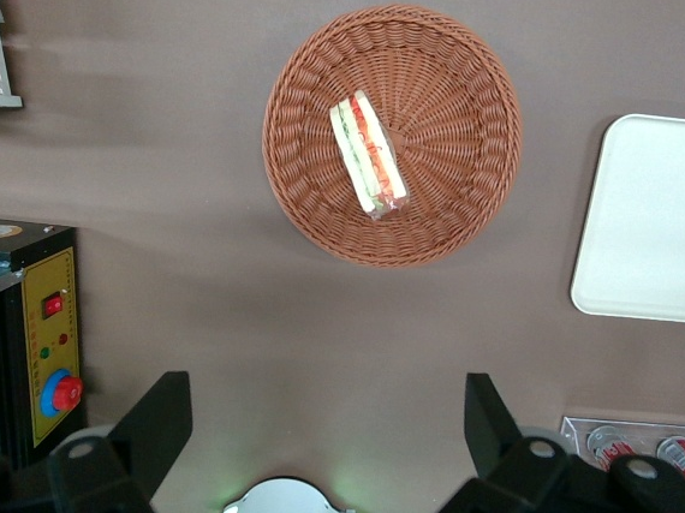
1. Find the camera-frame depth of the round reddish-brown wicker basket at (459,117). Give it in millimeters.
Around 561mm.
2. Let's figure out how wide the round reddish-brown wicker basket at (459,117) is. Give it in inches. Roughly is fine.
Around 12in.
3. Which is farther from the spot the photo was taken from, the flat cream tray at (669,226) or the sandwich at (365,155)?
The flat cream tray.
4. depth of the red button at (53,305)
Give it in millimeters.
Around 569mm.
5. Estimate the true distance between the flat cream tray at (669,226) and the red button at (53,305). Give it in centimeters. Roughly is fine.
Around 79cm.
